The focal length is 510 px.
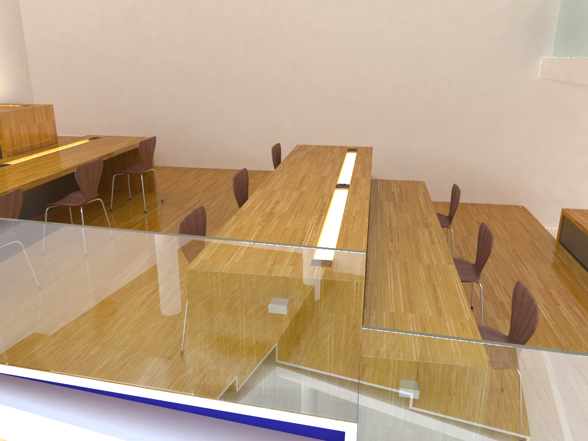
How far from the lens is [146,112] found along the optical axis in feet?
22.3

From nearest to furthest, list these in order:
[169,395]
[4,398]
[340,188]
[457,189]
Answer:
[169,395] → [4,398] → [340,188] → [457,189]

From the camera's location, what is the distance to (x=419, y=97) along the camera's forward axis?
6192 millimetres

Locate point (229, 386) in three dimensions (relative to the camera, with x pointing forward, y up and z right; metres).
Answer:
(2.25, -0.73, -0.29)

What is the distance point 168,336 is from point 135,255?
1.28ft

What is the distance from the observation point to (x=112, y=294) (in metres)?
2.25

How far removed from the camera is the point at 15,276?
7.69ft

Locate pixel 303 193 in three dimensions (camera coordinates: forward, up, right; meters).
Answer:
(3.35, 0.18, 0.06)

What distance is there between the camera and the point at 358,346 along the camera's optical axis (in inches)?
80.2

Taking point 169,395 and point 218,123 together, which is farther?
point 218,123

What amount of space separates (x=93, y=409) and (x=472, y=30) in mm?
5496

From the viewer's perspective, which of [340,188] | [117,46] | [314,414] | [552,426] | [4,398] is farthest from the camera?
[117,46]

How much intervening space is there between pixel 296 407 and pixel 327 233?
898 millimetres

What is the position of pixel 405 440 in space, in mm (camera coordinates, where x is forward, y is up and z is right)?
(2119, -917, 462)

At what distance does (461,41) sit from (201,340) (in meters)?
5.12

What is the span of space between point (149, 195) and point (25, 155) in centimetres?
135

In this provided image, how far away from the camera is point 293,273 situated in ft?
6.59

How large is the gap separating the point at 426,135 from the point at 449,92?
58 centimetres

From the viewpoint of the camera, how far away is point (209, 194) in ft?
18.4

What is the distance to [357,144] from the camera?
21.3 ft

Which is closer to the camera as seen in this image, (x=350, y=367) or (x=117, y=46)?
(x=350, y=367)

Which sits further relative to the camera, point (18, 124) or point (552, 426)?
point (18, 124)

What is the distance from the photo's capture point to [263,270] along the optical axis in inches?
80.1
